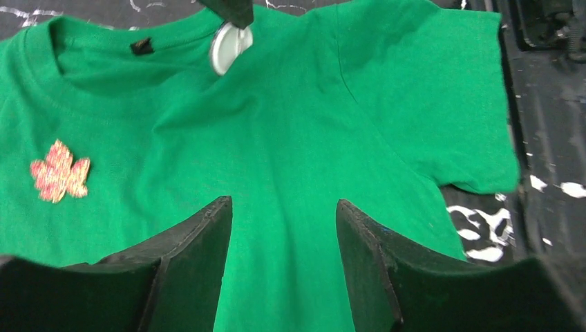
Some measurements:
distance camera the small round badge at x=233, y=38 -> around 20.8 centimeters
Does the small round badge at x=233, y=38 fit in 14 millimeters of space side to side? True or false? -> false
